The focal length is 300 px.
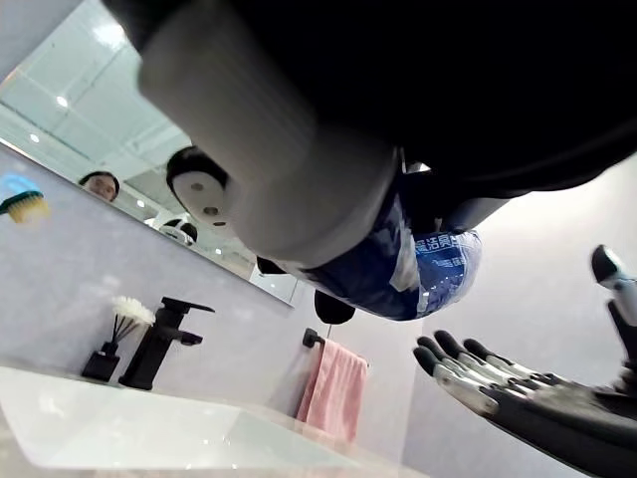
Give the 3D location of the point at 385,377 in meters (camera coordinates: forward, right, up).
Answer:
(1.262, 0.248, -0.536)

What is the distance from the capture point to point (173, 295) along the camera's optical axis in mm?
656

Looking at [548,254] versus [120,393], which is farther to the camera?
[548,254]

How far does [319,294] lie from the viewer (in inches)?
6.46

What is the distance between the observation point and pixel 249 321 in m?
0.818

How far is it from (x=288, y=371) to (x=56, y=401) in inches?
23.63

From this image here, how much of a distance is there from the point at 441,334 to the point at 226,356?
2.101 feet

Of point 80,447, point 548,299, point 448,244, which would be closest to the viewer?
point 448,244

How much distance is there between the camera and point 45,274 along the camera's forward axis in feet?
1.597

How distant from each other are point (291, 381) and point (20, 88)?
90.0 cm

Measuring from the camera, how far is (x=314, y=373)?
3.119ft

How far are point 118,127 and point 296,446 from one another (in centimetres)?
68.1

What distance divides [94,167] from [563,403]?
70.6cm

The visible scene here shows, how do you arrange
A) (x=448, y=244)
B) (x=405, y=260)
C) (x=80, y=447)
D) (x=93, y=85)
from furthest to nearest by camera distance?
1. (x=93, y=85)
2. (x=80, y=447)
3. (x=448, y=244)
4. (x=405, y=260)

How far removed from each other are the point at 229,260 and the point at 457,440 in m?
1.192

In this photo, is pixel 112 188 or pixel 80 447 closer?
pixel 80 447

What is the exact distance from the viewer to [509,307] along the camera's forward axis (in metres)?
1.294

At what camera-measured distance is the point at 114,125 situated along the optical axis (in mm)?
561

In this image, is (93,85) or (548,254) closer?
(93,85)

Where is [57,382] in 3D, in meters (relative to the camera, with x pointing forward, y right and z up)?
(0.415, -0.379, -0.184)

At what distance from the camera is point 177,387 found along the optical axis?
656mm

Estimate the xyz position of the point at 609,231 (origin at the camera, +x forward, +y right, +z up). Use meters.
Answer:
(1.235, 1.178, 0.082)

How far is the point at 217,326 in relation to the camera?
29.15 inches
